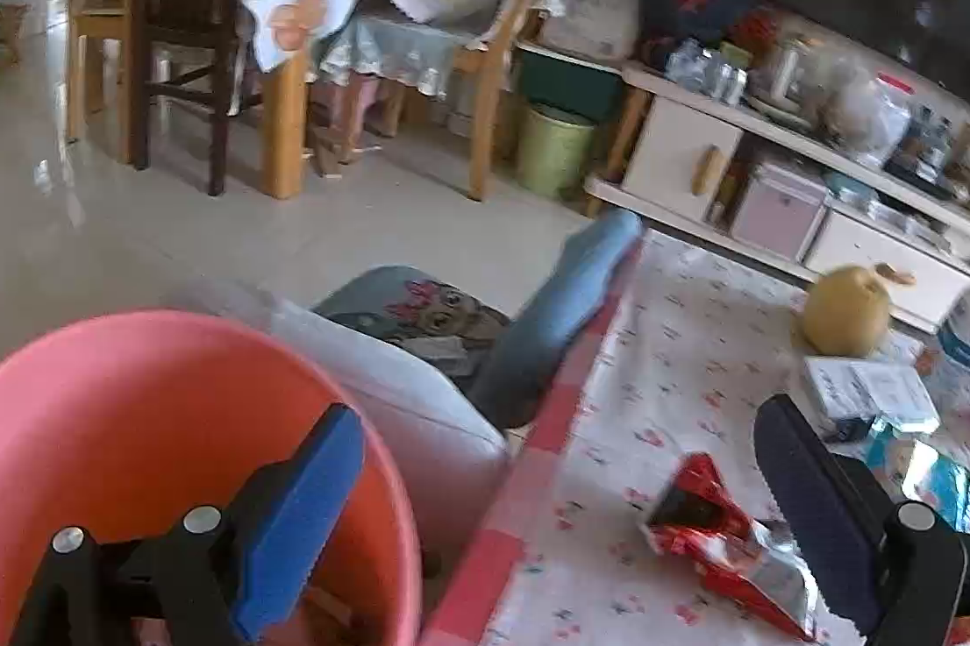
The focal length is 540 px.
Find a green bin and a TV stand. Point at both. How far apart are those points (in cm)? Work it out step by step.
Green bin: pixel (558, 149), depth ≈ 151.1 cm
TV stand: pixel (683, 159), depth ≈ 138.5 cm
Offset across the image ≈ 33.6 cm
Depth offset = 151.1 - 138.5 = 12.6 cm
Distance = √(offset across the image² + depth offset²) = √(33.6² + 12.6²) = 35.9 cm
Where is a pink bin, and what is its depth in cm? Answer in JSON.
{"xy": [128, 478], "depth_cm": 19.1}
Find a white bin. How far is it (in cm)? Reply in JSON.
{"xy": [400, 399], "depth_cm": 26.0}
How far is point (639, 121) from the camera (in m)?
1.408
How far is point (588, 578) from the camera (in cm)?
20.7
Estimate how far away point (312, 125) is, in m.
1.479
